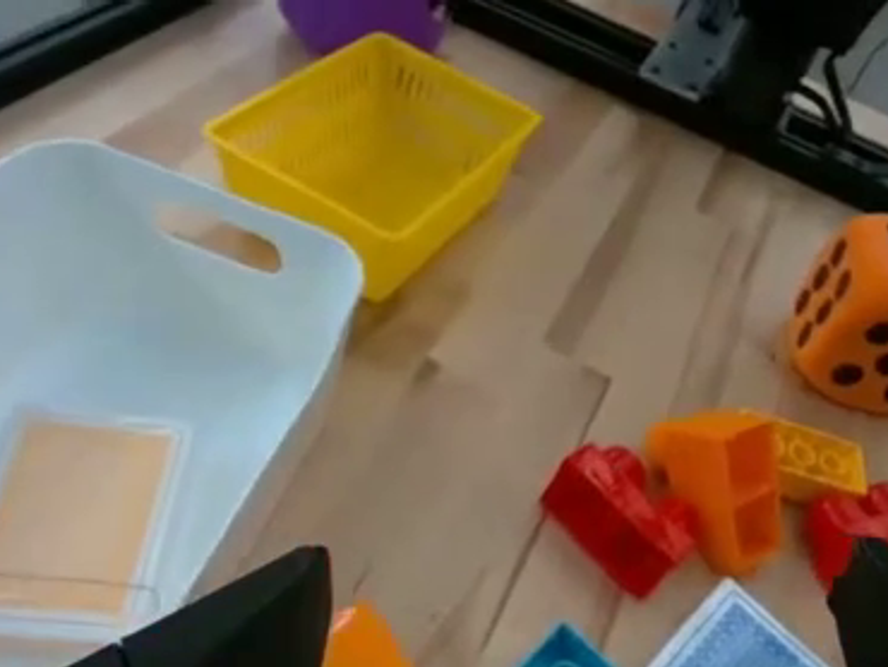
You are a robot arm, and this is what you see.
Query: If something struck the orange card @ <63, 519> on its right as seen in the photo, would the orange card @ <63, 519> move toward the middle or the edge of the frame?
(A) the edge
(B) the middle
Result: (A) the edge
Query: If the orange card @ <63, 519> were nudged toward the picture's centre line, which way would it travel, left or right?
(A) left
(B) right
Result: (B) right
